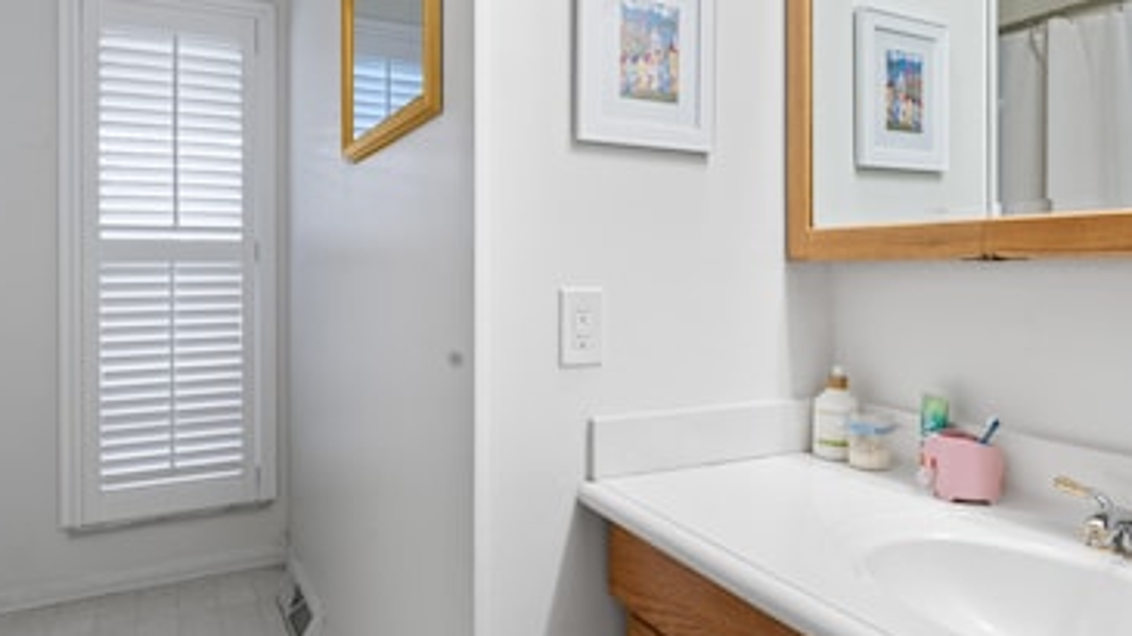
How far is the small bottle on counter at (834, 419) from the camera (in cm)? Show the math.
Opposite edges: (842, 366), (822, 459)
Real size ≈ 16.9 cm
Size in the image = sqrt((842 - 822)^2 + (459 - 366)^2) = 95 px
Focal length ≈ 830 px
Distance from the camera = focal length * real size / size in the image = 830 * 16.9 / 95 = 147.7 cm
